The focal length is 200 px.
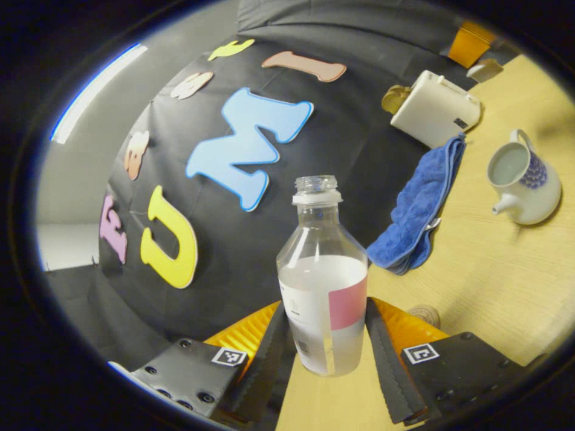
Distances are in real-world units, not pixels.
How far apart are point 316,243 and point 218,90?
0.72 metres

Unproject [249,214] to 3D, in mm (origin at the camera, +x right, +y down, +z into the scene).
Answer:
(-103, -4, 510)

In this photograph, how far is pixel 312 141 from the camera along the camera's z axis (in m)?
0.46

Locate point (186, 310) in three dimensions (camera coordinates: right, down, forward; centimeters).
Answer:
(-40.0, 39.4, 57.5)

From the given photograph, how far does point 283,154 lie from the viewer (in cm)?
48.4

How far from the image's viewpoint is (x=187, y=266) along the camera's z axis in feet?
1.84

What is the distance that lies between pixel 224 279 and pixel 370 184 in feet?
1.70

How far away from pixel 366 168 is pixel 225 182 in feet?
1.24

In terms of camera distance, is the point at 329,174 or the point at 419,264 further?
the point at 329,174

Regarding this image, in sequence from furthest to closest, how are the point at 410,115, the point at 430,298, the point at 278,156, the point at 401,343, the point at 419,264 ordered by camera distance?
1. the point at 278,156
2. the point at 410,115
3. the point at 419,264
4. the point at 430,298
5. the point at 401,343

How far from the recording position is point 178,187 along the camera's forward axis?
1.806 ft

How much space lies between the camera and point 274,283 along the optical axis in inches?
20.32

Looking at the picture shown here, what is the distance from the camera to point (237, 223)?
519 mm

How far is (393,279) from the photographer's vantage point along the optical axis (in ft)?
1.02

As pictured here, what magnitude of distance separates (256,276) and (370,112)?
0.62 meters

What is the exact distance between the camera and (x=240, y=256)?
526 millimetres

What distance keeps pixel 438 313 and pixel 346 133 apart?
48.4cm

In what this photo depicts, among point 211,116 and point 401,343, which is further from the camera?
point 211,116

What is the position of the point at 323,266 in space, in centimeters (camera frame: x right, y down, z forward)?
(1.9, 3.2, 10.2)

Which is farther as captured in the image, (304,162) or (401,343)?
(304,162)

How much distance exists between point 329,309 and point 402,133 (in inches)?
21.52

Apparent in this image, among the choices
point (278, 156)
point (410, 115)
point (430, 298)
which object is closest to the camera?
point (430, 298)

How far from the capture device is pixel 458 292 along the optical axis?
0.14 m
